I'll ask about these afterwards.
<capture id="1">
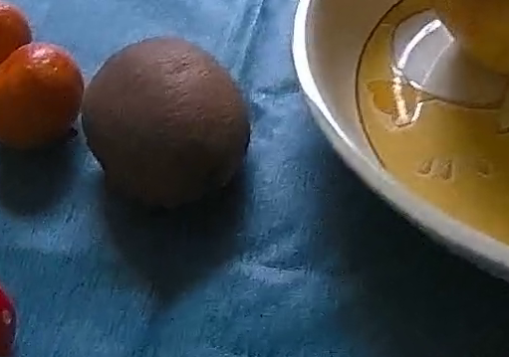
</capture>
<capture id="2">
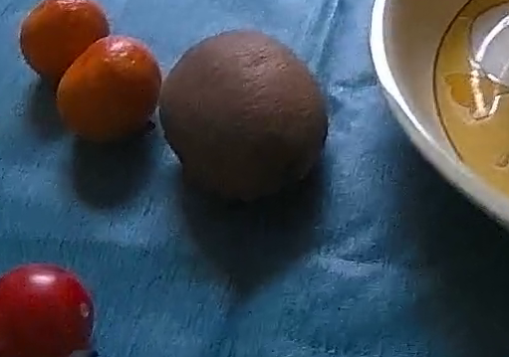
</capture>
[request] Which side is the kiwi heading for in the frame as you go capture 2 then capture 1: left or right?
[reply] Left
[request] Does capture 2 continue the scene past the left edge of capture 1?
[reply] Yes
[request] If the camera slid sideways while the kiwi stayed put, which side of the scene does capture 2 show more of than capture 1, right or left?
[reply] Left
